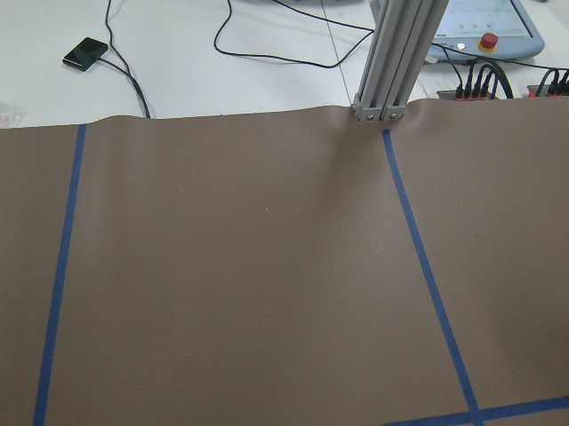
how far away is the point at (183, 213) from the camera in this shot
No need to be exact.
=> approximately 49 cm
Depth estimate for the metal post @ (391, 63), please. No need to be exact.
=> approximately 49 cm
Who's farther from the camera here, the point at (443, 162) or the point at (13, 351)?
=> the point at (443, 162)
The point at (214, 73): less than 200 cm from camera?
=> yes
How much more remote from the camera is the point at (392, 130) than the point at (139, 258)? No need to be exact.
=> approximately 11 cm
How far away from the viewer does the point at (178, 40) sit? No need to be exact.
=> approximately 79 cm
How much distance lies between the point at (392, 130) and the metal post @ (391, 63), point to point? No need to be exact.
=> approximately 10 cm
